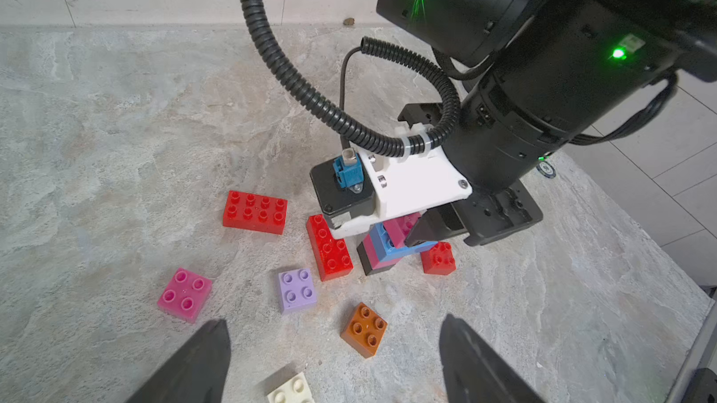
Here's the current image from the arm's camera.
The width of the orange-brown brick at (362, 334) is 32 mm.
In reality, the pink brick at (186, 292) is 34 mm wide.
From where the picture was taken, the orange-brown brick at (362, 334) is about 270 mm away.
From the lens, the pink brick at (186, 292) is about 249 mm away.
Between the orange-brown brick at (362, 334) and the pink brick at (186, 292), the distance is 156 mm.
